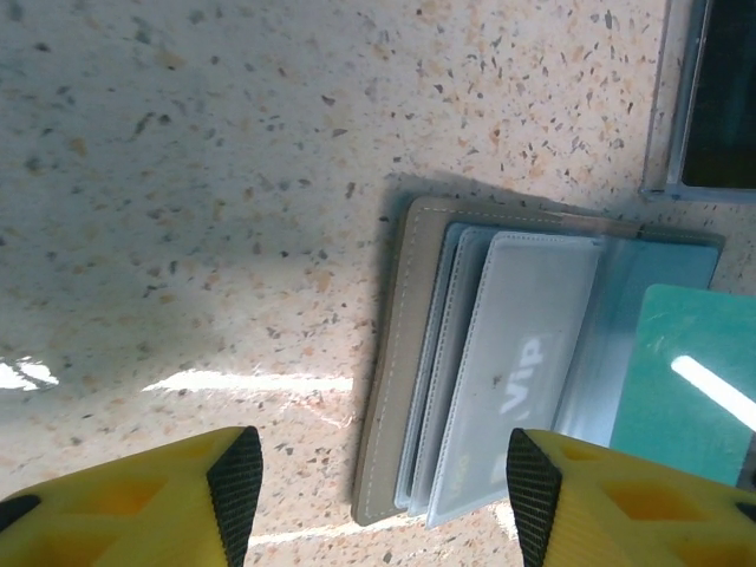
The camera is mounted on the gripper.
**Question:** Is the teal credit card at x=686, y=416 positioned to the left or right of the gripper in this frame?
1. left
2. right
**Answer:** 2

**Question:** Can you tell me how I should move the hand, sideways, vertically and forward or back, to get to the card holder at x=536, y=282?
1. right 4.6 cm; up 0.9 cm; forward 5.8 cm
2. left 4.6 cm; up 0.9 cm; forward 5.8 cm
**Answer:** 1

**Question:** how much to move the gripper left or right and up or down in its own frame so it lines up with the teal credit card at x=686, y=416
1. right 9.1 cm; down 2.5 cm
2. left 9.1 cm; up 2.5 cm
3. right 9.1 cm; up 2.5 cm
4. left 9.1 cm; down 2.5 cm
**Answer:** 1

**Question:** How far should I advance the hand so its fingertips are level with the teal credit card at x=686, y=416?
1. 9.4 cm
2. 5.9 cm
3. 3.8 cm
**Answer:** 3

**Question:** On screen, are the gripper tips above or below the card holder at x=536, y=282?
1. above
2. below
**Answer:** 2

